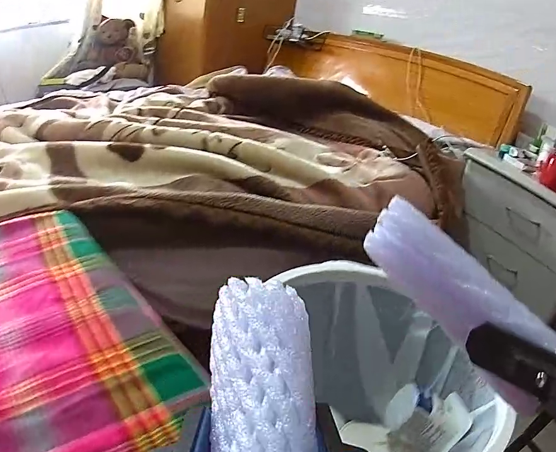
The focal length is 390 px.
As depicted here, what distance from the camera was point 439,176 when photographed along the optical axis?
84.2cm

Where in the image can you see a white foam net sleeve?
[260,449]

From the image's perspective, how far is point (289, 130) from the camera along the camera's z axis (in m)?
1.119

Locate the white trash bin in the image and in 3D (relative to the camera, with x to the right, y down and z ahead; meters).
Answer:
(502, 424), at (0.169, 0.133, 0.223)

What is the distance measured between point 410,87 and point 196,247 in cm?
119.0

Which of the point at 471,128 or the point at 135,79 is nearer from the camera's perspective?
the point at 471,128

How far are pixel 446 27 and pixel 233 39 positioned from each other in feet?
3.492

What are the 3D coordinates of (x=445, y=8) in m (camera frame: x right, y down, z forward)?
(0.655, -0.905, 1.273)

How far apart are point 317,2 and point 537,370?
2.153 metres

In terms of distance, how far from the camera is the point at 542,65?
39.94 inches

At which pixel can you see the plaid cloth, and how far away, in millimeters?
(42, 361), 213 millimeters

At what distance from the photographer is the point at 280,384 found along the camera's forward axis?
9.4cm

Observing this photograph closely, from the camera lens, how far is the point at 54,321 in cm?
24.7

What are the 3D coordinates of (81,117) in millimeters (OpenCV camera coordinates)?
(-579, -359, 1047)

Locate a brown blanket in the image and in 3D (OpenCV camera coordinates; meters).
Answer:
(168,159), at (-0.192, -0.125, 0.677)

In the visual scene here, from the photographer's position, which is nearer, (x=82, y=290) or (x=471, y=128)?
(x=82, y=290)

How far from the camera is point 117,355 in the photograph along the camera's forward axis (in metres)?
0.231

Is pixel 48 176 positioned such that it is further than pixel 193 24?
No

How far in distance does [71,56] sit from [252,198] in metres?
2.078

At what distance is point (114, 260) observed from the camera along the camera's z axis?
476 mm

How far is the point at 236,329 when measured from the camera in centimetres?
10.9
